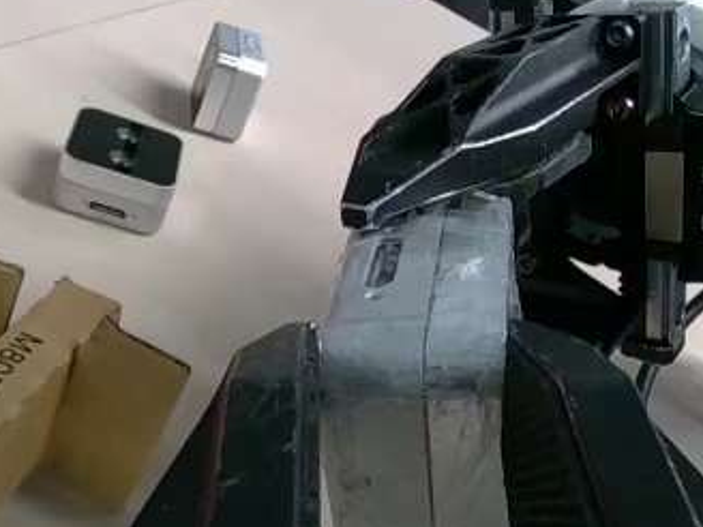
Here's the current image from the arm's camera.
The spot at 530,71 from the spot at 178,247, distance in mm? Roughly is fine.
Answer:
The segment joining the spot at 530,71 and the spot at 178,247 has a length of 192 millimetres.
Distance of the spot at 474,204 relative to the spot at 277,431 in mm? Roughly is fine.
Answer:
The direct distance between the spot at 277,431 and the spot at 474,204 works out to 57 millimetres.
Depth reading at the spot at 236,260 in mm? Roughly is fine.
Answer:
The depth at the spot at 236,260 is 304 millimetres.
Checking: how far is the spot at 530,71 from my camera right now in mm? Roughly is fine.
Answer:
The camera sees the spot at 530,71 at a depth of 128 millimetres.
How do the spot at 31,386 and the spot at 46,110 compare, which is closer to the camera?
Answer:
Weighing the spot at 31,386 against the spot at 46,110 for camera distance, the nearer is the spot at 31,386.
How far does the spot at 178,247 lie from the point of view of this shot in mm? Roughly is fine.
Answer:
The spot at 178,247 sits 297 millimetres from the camera.
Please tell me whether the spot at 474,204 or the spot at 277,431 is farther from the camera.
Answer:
Seen from the camera, of the spot at 474,204 and the spot at 277,431 the further one is the spot at 474,204.
